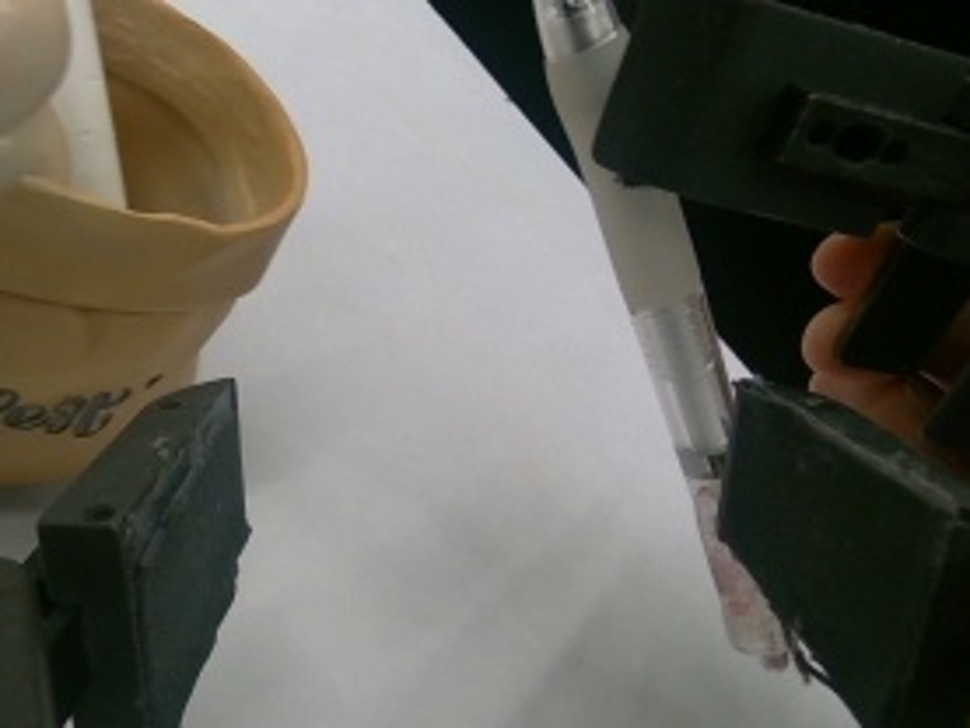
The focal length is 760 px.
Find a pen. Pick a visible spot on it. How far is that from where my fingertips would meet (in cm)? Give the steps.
Where the fingertips would meet: pixel (475, 463), depth: about 11.2 cm
Pen: pixel (583, 36), depth: about 9.6 cm
Forward = object depth - fingertip depth = 9.6 - 11.2 = -1.6 cm
Right of the fingertips: about 1.2 cm
Down from the fingertips: about -5.5 cm
Straight-line distance = sqrt(forward^2 + right^2 + down^2) = sqrt((-1.6)^2 + 1.2^2 + (-5.5)^2) = 5.9 cm
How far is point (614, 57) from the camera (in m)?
0.10
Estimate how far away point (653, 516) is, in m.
0.29
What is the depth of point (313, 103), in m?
0.33
